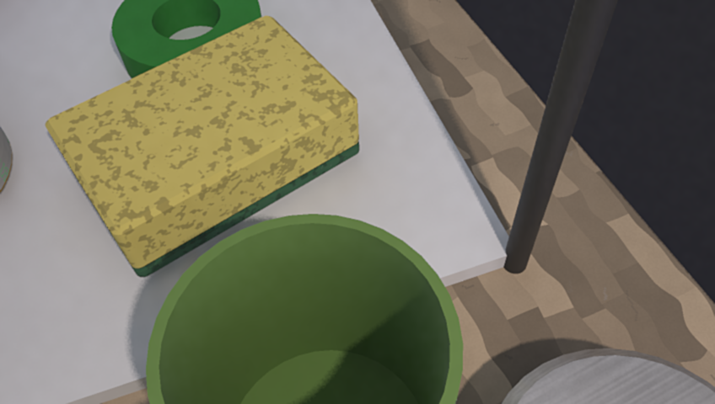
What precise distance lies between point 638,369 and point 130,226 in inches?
6.70

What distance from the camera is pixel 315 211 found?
0.273 metres

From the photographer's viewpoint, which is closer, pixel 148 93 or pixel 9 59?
pixel 148 93

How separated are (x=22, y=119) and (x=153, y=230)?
0.373ft

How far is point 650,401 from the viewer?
19.8 centimetres

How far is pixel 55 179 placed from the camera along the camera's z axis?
0.287 meters

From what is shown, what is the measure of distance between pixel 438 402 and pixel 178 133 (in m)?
0.139

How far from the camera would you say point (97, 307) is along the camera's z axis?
251 millimetres

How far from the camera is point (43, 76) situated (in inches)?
12.74

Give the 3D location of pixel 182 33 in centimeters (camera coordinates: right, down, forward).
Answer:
(-8.7, -8.4, 33.9)

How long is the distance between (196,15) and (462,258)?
183 millimetres

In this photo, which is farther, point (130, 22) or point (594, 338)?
point (130, 22)

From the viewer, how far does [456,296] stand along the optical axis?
0.259 m

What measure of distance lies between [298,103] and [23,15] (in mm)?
182

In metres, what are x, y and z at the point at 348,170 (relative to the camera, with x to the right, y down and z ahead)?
(-0.004, -0.013, 0.285)

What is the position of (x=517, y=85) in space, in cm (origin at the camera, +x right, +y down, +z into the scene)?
(7.6, -5.5, 32.3)

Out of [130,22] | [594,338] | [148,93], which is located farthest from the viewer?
[130,22]

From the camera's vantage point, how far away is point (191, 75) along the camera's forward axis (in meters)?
0.274

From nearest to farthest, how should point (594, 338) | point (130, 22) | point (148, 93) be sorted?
1. point (594, 338)
2. point (148, 93)
3. point (130, 22)

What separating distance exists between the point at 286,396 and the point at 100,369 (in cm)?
6.5

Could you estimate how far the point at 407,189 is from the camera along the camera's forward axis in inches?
10.95

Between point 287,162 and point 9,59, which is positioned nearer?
point 287,162

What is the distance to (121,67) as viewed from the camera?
1.068ft
